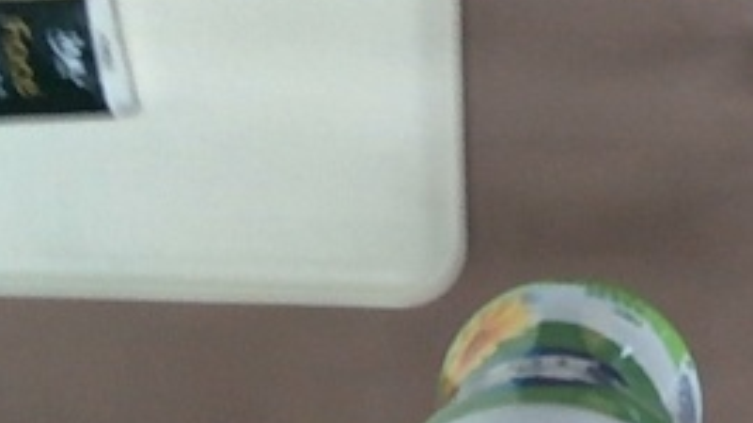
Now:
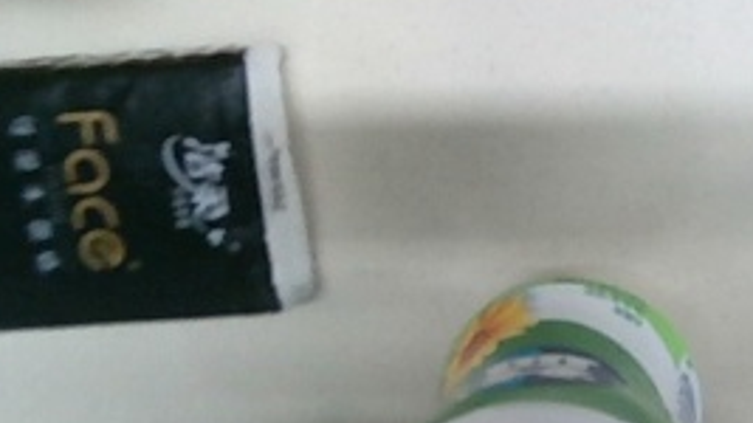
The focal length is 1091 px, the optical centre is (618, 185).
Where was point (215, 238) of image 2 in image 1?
[79, 83]
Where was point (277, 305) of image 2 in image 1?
[113, 117]
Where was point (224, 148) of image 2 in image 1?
[80, 40]
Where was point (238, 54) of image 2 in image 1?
out of view
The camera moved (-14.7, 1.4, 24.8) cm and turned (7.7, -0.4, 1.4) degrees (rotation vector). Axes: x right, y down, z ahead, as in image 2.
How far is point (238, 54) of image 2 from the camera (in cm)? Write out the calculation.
Match in image 1: out of view, so can't triangulate
Estimated depth ≈ 21.0 cm
